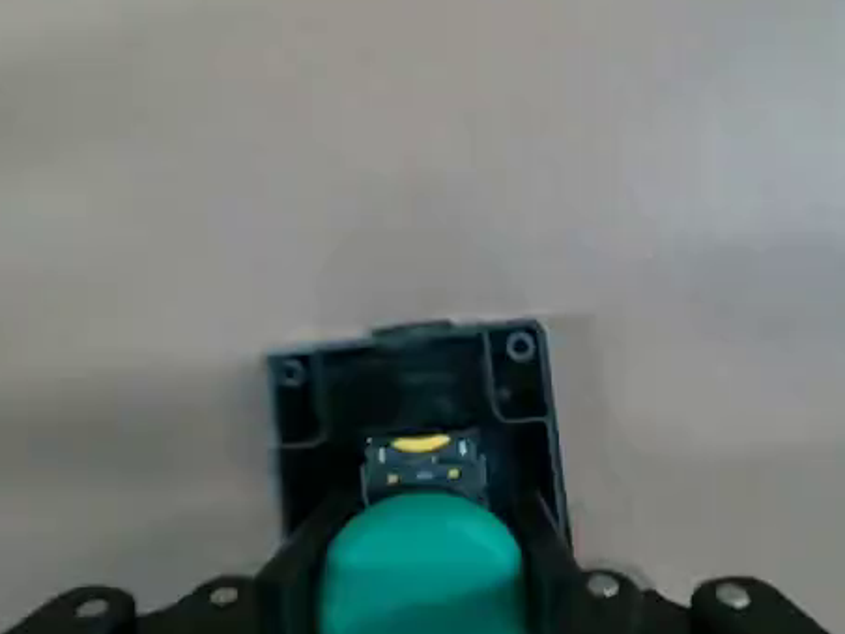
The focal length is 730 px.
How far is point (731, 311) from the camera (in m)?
0.20
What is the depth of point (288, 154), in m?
0.21
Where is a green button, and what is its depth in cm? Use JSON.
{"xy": [423, 597], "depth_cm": 12.8}
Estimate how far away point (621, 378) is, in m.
0.20
